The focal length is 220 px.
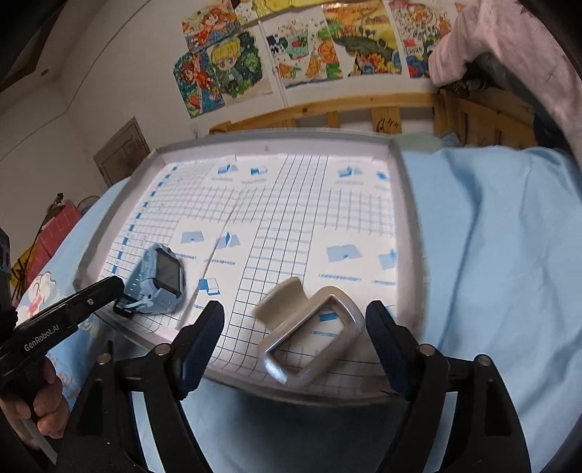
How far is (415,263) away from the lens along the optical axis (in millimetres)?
148

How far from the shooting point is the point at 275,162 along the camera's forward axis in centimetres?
25.4

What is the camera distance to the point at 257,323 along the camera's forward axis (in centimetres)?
15.7

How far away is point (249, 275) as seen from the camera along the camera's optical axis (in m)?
0.179

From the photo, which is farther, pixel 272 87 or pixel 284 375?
pixel 272 87

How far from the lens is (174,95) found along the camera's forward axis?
0.909 m

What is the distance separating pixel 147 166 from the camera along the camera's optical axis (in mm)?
281

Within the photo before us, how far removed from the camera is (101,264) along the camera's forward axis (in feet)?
0.707

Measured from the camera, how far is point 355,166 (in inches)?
9.03

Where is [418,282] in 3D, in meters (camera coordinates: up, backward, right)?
(-0.025, -0.135, 0.086)

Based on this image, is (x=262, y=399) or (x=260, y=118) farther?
(x=260, y=118)

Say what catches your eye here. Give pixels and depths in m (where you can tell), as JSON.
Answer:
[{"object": "light blue bedsheet", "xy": [491, 255]}, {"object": "wooden bed rail", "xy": [327, 107], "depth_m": 0.791}, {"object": "watch", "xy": [160, 278], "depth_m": 0.148}, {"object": "tray", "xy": [409, 218], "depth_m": 0.170}]

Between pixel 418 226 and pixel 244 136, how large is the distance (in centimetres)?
22.9

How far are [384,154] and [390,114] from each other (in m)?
0.715

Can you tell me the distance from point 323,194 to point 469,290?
15.7 centimetres

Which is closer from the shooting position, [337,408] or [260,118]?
[337,408]

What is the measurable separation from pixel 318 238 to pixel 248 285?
69 millimetres

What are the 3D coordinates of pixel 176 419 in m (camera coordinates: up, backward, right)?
(-0.046, -0.040, -0.031)
